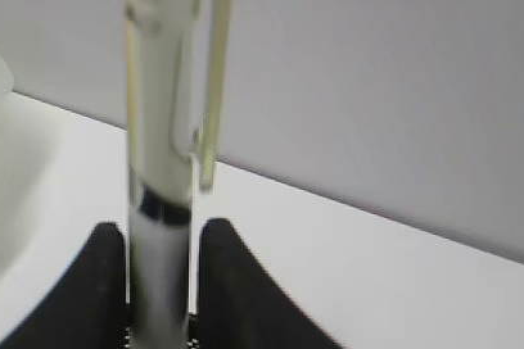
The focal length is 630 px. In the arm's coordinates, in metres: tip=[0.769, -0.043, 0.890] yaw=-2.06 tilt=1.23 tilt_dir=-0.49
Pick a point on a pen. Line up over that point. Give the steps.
Pen: at (163, 178)
Going straight down, the gripper lands at: (164, 272)
Offset right in the image: about -0.001 m
Offset up in the image: about 0.000 m
Image right, in the arm's axes = (cos(yaw), sin(yaw)) = (cos(-2.06), sin(-2.06)) = (-0.470, -0.883)
Image up, in the arm's axes = (-sin(yaw), cos(yaw)) = (0.883, -0.470)
Move = offset right * image right + offset up * image up = -0.001 * (-0.470, -0.883) + 0.000 * (0.883, -0.470) = (0.000, 0.001) m
Goal = tip + move = (0.769, -0.043) + (0.000, 0.001) = (0.769, -0.042) m
Distance to move = sqrt(0.000^2 + 0.001^2) = 0.001 m
Lined up before the move (within 0.02 m)? 0.001 < 0.02, so yes
